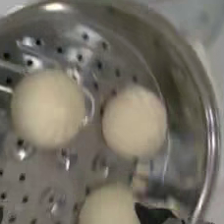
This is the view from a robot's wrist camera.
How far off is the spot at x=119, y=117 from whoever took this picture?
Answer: The camera is 0.346 m from the spot at x=119, y=117.
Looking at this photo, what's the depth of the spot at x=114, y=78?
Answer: It's 0.374 m away.
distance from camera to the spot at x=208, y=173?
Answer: It's roughly 0.369 m from the lens.
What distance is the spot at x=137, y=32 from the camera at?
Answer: It's 0.355 m away.
